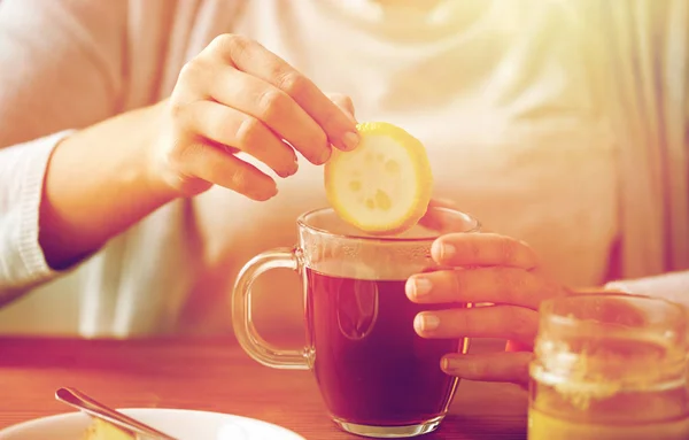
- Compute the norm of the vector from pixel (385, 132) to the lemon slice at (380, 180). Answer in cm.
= 2.3
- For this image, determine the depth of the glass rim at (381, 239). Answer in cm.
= 59.1
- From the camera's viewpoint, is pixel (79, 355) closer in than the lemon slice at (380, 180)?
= No.
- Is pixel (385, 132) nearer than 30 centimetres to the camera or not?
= No.
